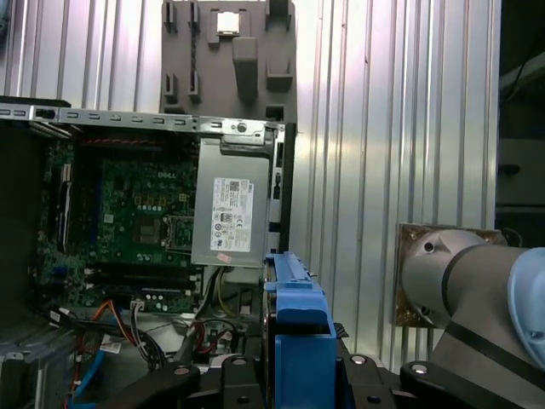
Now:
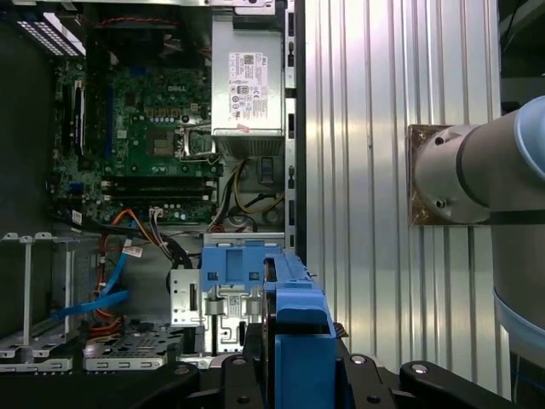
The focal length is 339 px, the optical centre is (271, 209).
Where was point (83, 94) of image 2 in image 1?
[68, 190]
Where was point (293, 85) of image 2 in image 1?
[277, 219]
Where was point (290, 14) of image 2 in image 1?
[280, 144]
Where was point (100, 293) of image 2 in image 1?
[73, 394]
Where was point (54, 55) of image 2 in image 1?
[46, 137]
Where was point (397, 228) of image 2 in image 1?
[380, 326]
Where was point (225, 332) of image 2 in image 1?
out of view
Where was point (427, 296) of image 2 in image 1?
hidden
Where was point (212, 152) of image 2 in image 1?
hidden
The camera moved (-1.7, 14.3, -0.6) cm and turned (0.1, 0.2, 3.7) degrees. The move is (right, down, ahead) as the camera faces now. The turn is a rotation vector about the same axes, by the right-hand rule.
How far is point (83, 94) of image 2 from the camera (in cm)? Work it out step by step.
Match in image 1: (68, 190)
Lens distortion: small
With the camera's turn undone = (68, 190) rotated by (-0.1, -0.2, -3.7) degrees = (66, 204)
Disparity in y = 204 - 94 = 110 px
Pixels from centre = 204 - 209 = -5 px
Depth = (focal length * move down - pixels from centre * move ahead) / disparity = (339 * 14.3 - (-5) * (-0.6)) / 110 = (4847.7 - 3) / 110 = 4844.7 / 110 = 44.0 cm
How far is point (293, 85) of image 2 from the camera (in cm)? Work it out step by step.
Match in image 1: (277, 219)
Lens distortion: small
With the camera's turn undone = (277, 219) rotated by (-0.1, -0.2, -3.7) degrees = (276, 219)
Disparity in y = 219 - 85 = 134 px
Pixels from centre = 219 - 209 = 10 px
Depth = (focal length * move down - pixels from centre * move ahead) / disparity = (339 * 14.3 - 10 * (-0.6)) / 134 = (4847.7 - (-6)) / 134 = 4853.7 / 134 = 36.2 cm
